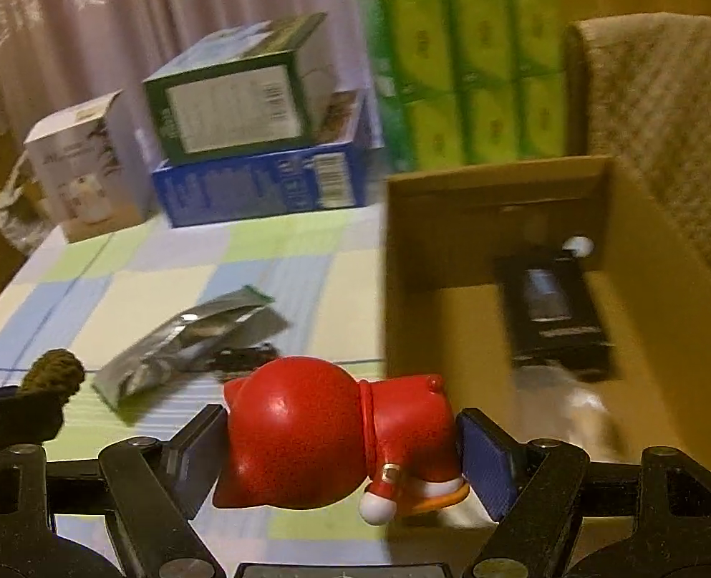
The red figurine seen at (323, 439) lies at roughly 12.1 centimetres from the camera.
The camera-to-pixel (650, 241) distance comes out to 37.9 centimetres.
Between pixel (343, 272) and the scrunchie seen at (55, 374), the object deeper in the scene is pixel (343, 272).
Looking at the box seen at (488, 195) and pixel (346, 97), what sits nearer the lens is the box seen at (488, 195).
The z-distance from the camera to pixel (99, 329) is 57.5 centimetres.
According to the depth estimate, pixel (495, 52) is 60.0 centimetres from the camera.
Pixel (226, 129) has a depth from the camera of 63.8 centimetres.
